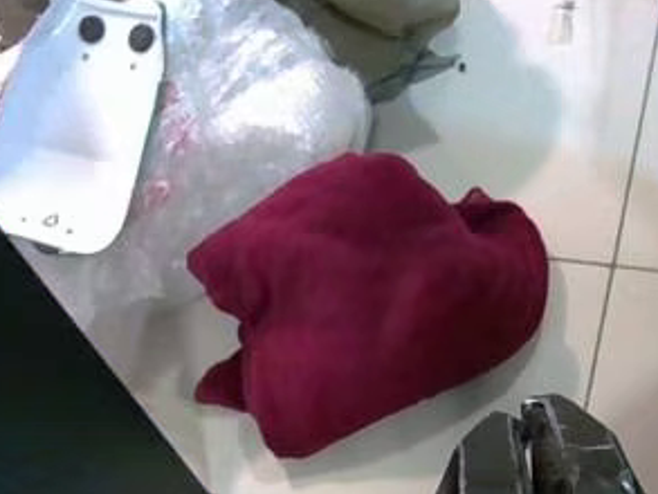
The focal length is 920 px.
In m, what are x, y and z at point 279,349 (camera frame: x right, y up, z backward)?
(-0.045, -0.097, -0.872)

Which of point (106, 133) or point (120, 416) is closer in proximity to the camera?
point (120, 416)

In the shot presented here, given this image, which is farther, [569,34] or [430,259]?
[569,34]

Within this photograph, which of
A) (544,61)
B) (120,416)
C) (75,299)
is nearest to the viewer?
(120,416)

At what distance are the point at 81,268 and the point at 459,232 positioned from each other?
35.1 centimetres

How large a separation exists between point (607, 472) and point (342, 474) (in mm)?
821

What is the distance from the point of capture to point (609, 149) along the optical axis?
3.468 feet

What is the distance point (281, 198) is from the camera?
872 millimetres

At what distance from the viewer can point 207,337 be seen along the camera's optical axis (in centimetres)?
101.5

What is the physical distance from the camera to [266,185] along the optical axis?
0.901 m

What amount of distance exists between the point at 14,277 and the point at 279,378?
0.308m

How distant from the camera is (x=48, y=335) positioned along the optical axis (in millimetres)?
653

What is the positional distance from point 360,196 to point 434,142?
329 millimetres

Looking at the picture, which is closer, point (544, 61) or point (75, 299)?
point (75, 299)

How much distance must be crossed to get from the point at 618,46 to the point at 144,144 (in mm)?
629

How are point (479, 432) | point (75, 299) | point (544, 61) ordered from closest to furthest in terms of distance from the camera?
point (479, 432) → point (75, 299) → point (544, 61)

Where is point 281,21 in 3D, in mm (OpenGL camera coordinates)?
(-44, 227, -967)

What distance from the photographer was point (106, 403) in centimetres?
72.1

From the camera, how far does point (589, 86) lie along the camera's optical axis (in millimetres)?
1131

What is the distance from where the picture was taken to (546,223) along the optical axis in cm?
101.3

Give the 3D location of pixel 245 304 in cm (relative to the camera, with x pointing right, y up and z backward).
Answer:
(-7.7, -5.6, -89.7)

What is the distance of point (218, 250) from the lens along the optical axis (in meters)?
0.896

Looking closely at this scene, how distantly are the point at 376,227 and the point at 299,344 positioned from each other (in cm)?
13.1
